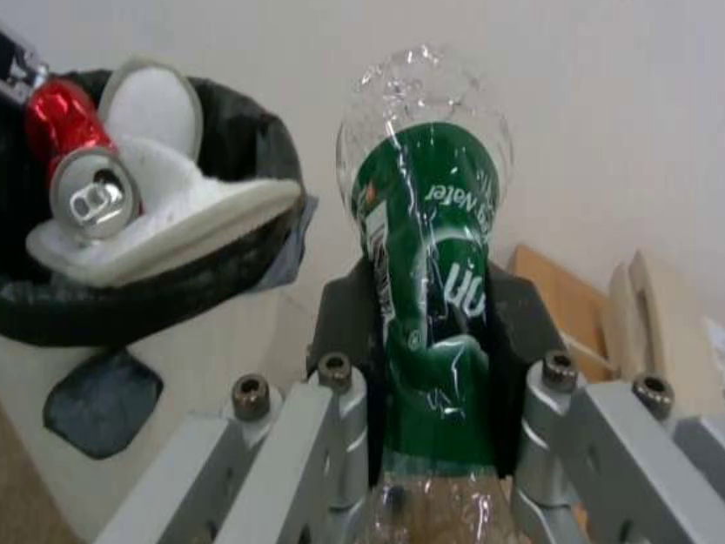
Of the point at (666, 121) and the point at (603, 258), which one is farther from the camera?
point at (603, 258)
please estimate depth for the point at (618, 99)
Answer in meters.
0.445
quick check: the point at (591, 164) or the point at (149, 14) closer to cam?
point at (591, 164)
Checking: how far is the point at (149, 14) from the point at (636, 133), in meters?
0.657
Judge whether the point at (239, 75) lies more than 0.3 m away from the camera.
Yes
What's the range from the camera to the point at (636, 133), in meters?
0.449
